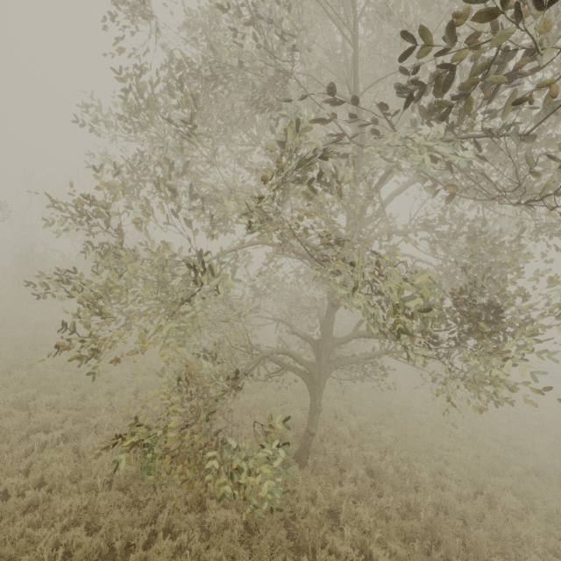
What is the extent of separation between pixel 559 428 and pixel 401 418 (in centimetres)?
913

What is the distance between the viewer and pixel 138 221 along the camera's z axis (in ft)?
19.4

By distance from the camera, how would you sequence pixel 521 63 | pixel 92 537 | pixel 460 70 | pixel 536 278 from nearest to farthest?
pixel 521 63, pixel 460 70, pixel 536 278, pixel 92 537

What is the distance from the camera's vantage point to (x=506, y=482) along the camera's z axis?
952 cm

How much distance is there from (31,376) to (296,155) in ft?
42.1

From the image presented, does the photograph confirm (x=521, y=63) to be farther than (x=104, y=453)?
No

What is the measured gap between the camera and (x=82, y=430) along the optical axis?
8.80 meters

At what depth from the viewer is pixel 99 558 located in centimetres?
528

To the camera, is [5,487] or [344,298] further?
[5,487]

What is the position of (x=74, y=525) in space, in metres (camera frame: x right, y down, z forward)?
(-4.51, 5.35, 6.13)

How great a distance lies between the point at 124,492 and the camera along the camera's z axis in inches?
281

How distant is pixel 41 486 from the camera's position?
22.5ft

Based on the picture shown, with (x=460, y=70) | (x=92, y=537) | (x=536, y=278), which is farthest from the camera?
(x=92, y=537)

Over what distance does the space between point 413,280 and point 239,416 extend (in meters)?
9.63

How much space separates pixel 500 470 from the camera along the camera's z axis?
10484 millimetres

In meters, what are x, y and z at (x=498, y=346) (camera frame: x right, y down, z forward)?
(3.94, 1.20, 5.07)

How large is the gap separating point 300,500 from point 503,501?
677 cm

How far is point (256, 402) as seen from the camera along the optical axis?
11938mm

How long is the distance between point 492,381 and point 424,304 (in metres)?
1.90

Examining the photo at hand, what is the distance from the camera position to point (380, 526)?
7027 mm

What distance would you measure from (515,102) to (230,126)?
21.9ft

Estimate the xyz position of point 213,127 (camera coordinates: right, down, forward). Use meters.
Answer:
(-1.27, -2.91, 5.33)

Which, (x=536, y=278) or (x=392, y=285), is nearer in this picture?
(x=392, y=285)
